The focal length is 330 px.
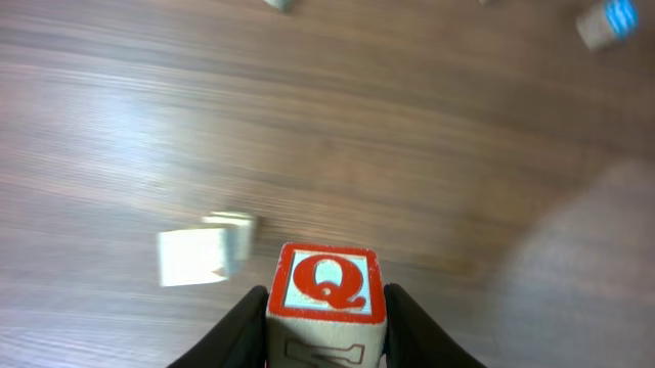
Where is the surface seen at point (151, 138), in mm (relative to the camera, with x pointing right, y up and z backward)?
(-157, 42, -295)

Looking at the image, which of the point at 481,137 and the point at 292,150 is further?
the point at 481,137

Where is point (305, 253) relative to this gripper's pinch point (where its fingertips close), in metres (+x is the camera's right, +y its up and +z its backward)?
(-0.006, 0.014, -0.001)

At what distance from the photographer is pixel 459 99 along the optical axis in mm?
331

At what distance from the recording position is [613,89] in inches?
13.90

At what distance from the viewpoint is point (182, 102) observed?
299 millimetres

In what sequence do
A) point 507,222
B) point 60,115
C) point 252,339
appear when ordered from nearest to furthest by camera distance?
point 252,339
point 60,115
point 507,222

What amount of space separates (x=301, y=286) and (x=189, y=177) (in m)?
0.245

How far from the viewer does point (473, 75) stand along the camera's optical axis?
33.4cm

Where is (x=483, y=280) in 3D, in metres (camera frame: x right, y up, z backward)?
(0.156, -0.096, -0.332)

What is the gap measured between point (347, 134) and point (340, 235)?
9.6 centimetres

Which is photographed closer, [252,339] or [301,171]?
[252,339]

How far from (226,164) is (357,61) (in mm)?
157

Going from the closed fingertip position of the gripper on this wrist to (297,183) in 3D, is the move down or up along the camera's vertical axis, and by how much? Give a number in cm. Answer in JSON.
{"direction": "up", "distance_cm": 3.5}

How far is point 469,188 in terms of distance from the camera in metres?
0.331

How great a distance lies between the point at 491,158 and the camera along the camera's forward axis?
1.098 ft

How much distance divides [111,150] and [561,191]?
44.0 centimetres

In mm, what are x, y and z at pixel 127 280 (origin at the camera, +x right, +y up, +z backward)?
(-177, -84, -290)

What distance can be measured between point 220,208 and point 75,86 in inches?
6.49

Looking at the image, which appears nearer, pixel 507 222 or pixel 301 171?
pixel 301 171

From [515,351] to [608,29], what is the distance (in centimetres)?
33.6

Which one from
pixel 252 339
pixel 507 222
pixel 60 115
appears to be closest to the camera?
pixel 252 339

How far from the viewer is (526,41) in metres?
0.341

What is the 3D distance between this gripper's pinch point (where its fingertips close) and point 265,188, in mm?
221

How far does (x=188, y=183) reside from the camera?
29.8 cm

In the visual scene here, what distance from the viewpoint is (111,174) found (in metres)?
0.290

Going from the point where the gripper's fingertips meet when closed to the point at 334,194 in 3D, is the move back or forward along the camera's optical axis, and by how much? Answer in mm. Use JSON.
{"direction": "forward", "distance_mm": 220}
